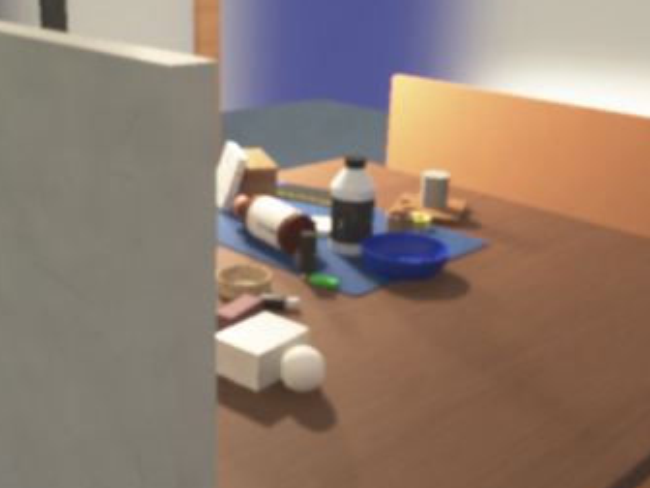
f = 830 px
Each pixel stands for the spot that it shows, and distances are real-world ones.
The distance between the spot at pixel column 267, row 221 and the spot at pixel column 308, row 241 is 11 centimetres.
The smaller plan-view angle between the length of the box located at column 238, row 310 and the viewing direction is 28 deg.
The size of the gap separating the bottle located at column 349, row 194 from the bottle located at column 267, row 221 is 2 centimetres.
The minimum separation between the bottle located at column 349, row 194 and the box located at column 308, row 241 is 8 centimetres.
